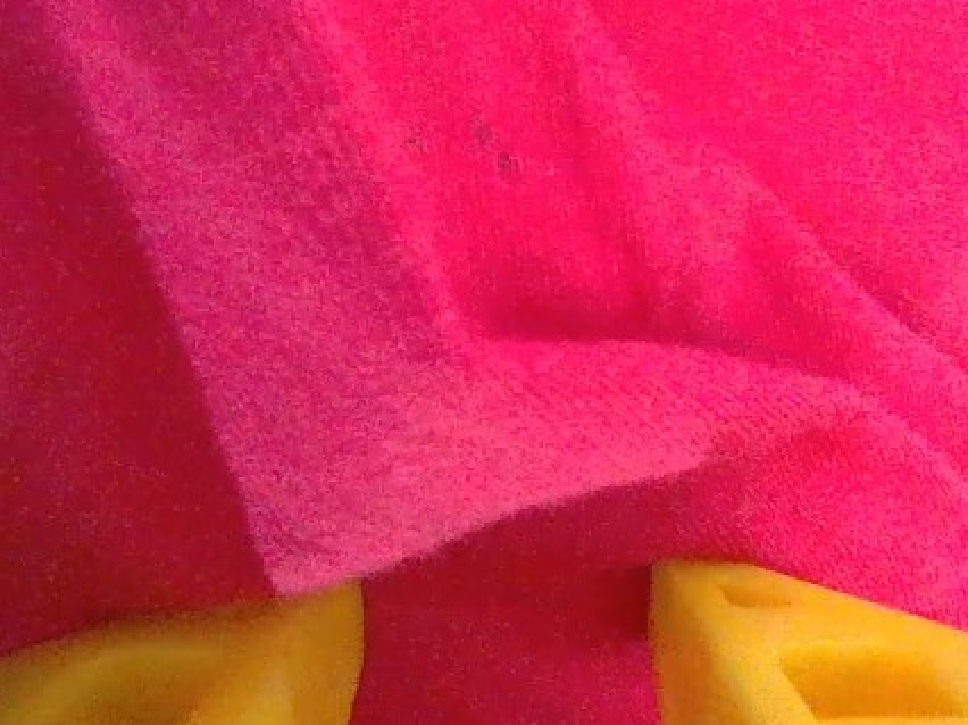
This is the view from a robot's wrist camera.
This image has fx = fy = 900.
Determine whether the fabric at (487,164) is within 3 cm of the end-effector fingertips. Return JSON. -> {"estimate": false}
